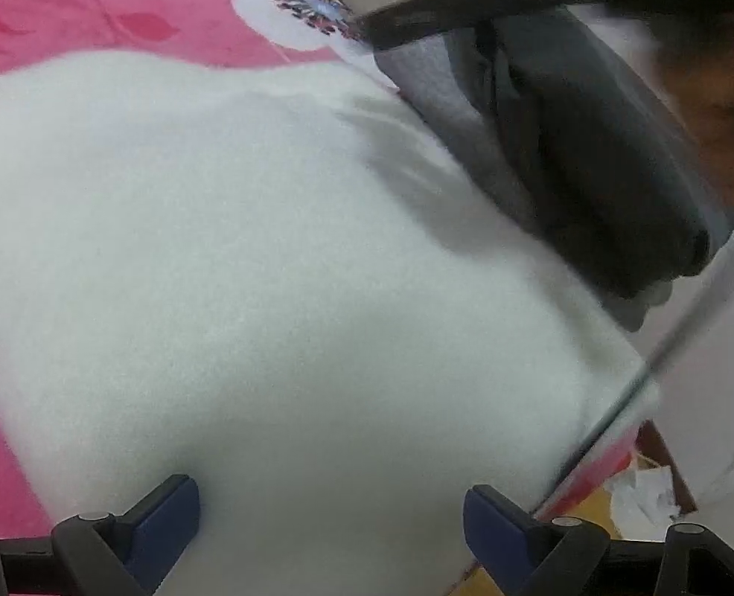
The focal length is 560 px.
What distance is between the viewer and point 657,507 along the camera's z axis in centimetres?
108.5

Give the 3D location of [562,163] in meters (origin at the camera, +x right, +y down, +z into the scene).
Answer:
(0.106, -0.075, 0.291)

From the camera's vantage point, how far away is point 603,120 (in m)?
0.282

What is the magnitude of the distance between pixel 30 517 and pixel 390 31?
282mm

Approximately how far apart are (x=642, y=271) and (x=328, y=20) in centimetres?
48.6

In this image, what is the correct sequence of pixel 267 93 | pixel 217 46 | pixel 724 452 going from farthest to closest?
pixel 724 452
pixel 217 46
pixel 267 93

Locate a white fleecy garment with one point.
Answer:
(255, 260)

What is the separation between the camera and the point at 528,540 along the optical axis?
0.330ft

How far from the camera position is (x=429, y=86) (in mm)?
355

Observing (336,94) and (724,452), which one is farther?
(724,452)

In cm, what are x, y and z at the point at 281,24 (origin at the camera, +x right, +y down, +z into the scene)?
(-8.6, -29.7, 55.6)

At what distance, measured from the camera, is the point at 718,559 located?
0.074 m

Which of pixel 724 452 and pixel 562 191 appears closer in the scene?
pixel 562 191

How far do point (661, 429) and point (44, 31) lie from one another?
1456mm

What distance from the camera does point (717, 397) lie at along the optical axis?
113.3 cm

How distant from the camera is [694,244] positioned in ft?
0.834

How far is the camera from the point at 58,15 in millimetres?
442
